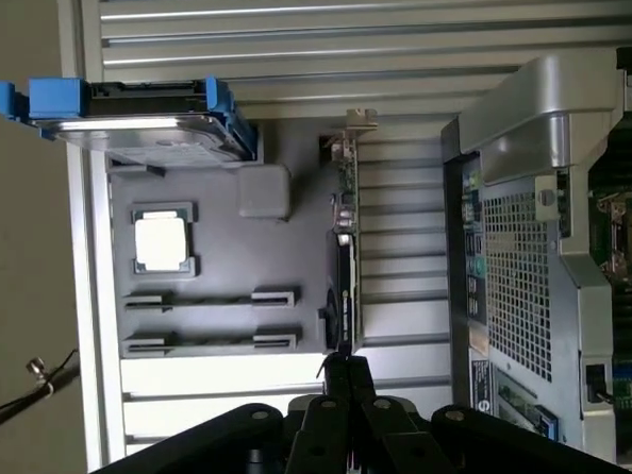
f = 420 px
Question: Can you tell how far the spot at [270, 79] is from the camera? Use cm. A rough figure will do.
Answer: 38cm

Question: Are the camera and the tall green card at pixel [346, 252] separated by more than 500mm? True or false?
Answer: false

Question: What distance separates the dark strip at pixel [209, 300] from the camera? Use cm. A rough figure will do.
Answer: 37cm

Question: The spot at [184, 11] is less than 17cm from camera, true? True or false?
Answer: false

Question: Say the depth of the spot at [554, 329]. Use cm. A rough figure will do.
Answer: 23cm

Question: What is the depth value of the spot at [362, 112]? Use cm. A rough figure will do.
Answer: 25cm

